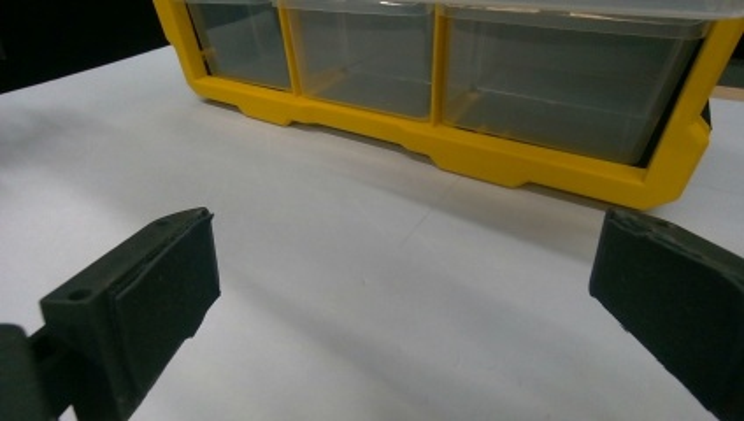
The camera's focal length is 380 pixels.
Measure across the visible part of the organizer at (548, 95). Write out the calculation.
Actual size ≈ 32.2 cm
Edges: (232, 104), (704, 104)
Size in the image = 704 − 232 = 472 px
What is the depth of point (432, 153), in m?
0.25
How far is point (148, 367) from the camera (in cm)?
6.5
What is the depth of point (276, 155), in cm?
28.4
